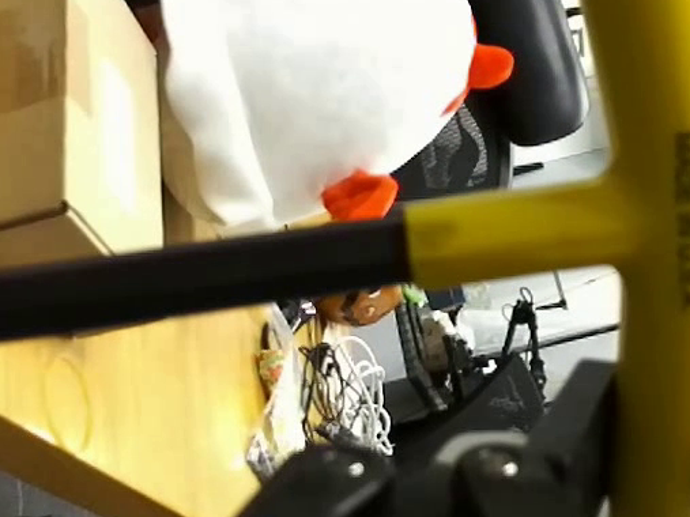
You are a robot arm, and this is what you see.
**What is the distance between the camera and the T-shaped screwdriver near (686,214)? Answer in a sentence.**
The camera's distance to the T-shaped screwdriver near (686,214) comes out to 4.6 in.

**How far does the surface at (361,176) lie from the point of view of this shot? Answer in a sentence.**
The image puts the surface at (361,176) at a depth of 23.8 in.

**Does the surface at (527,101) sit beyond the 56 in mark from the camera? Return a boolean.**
True

